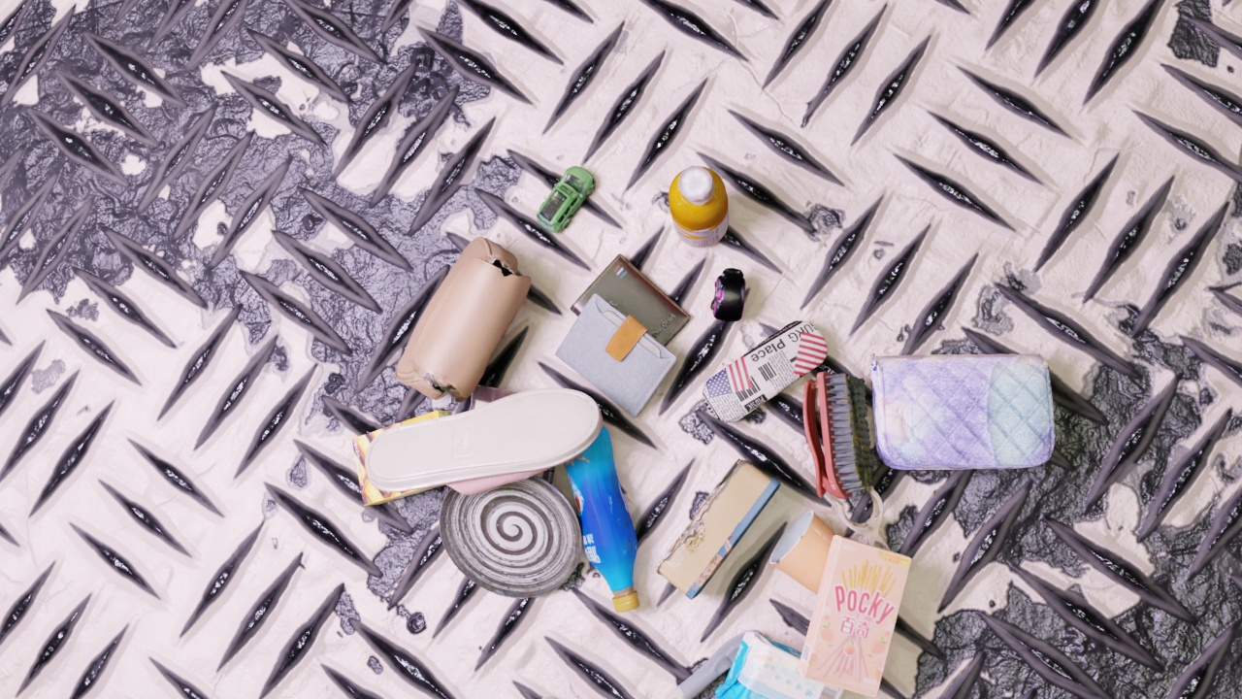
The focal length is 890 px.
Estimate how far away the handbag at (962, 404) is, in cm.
102.7
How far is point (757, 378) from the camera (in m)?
1.05
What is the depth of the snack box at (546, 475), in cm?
109.1
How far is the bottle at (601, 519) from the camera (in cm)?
106.3
